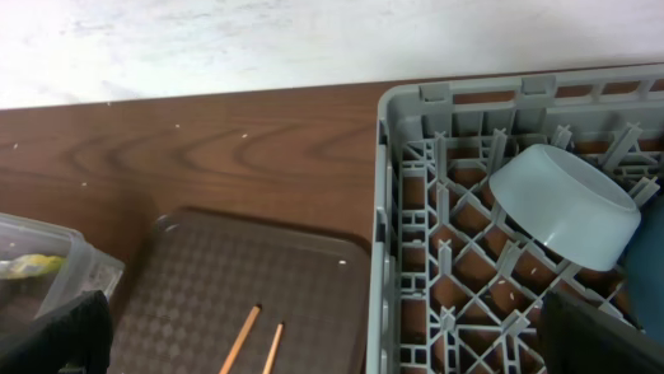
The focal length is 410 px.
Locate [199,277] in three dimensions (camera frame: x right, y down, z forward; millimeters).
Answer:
(-154, 105, 480)

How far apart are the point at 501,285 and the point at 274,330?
23.1 cm

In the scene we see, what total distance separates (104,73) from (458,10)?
0.503 m

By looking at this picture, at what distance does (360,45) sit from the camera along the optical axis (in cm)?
49.8

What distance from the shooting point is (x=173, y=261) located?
0.499 meters

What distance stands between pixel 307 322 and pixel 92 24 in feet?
1.502

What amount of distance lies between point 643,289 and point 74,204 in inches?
26.08

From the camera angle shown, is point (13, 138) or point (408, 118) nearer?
point (408, 118)

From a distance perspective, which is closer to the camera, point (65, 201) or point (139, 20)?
point (139, 20)

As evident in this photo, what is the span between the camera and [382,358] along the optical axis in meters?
0.321

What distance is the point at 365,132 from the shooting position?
520 mm

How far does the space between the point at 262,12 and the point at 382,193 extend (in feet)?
0.865

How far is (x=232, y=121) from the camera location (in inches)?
22.91

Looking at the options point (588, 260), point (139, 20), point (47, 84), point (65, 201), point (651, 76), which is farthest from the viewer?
point (47, 84)

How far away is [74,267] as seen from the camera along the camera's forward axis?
0.440 metres

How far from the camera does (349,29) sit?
1.566ft

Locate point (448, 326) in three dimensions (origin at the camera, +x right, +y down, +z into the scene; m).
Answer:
(0.106, 0.126, 0.378)

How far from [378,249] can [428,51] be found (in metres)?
0.273

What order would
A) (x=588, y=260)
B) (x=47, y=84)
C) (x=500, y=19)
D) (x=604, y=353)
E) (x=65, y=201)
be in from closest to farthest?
1. (x=604, y=353)
2. (x=588, y=260)
3. (x=500, y=19)
4. (x=65, y=201)
5. (x=47, y=84)

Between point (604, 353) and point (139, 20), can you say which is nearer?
point (604, 353)

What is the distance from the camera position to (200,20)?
493mm

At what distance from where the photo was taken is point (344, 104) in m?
0.549

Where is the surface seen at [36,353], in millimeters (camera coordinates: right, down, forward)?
(-50, 28, 70)
